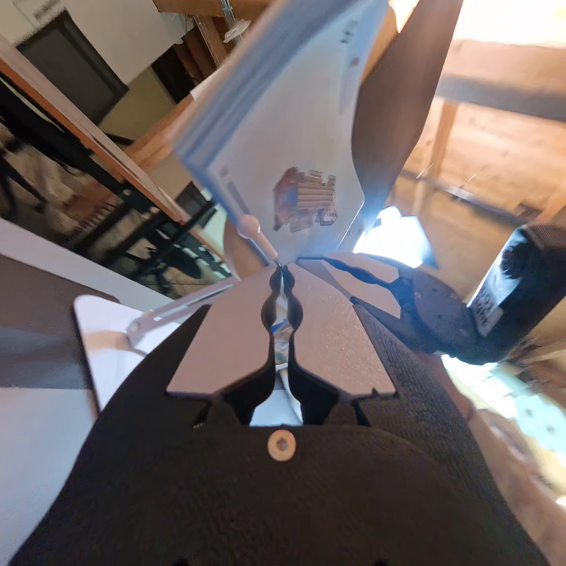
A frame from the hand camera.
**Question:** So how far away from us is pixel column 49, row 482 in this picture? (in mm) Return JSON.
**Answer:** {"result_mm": 122}

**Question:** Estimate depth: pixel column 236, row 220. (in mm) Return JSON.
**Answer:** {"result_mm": 127}

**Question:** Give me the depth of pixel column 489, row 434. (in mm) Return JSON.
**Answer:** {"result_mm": 241}

